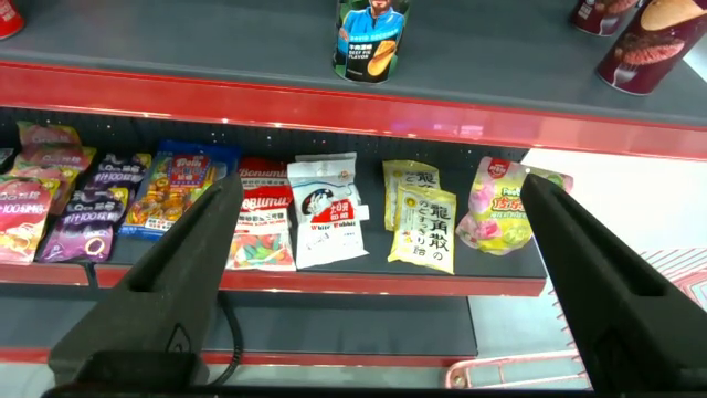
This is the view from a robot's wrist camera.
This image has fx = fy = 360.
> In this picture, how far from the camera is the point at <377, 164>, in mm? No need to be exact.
855
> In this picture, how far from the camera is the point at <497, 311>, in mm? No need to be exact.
1165
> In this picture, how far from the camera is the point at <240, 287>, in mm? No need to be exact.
684
